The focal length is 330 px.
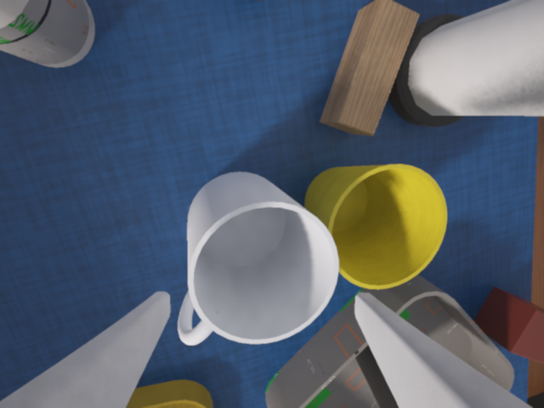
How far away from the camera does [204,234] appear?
0.179 m

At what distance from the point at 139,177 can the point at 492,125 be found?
1.100 feet

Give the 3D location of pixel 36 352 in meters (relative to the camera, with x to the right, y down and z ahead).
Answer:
(-0.206, 0.130, 0.279)

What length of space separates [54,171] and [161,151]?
82mm

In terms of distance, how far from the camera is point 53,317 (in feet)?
0.904

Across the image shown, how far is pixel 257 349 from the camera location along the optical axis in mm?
334

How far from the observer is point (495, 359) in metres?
0.366

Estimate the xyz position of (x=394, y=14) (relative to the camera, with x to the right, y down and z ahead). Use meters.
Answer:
(0.089, -0.139, 0.246)

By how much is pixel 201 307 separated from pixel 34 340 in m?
0.194

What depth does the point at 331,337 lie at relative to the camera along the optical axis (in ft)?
1.080

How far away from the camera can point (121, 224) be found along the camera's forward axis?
271 millimetres

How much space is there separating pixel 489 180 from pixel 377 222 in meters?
0.143

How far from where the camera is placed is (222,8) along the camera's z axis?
250mm

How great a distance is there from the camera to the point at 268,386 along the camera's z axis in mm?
347

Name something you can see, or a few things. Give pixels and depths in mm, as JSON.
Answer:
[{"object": "cup", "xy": [380, 220], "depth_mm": 300}, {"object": "mug", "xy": [254, 263], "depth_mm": 305}, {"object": "block", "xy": [369, 66], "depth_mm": 251}, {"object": "bin", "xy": [351, 341], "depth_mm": 309}]
